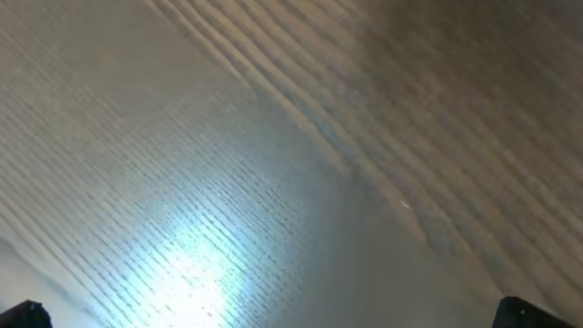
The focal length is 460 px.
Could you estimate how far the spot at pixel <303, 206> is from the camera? approximately 29 cm
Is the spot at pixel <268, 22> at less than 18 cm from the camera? no
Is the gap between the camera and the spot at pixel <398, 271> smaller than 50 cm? yes
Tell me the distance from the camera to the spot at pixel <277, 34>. approximately 28 cm
